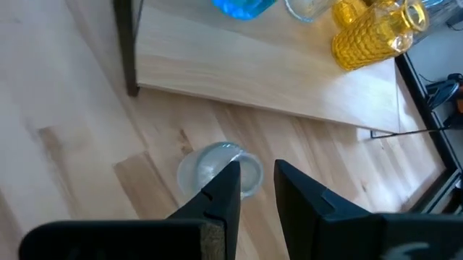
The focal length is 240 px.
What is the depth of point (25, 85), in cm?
23.2
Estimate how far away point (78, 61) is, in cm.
25.4
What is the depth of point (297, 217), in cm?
7.6
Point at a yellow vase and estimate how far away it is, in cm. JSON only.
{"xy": [377, 37], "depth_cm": 28.2}
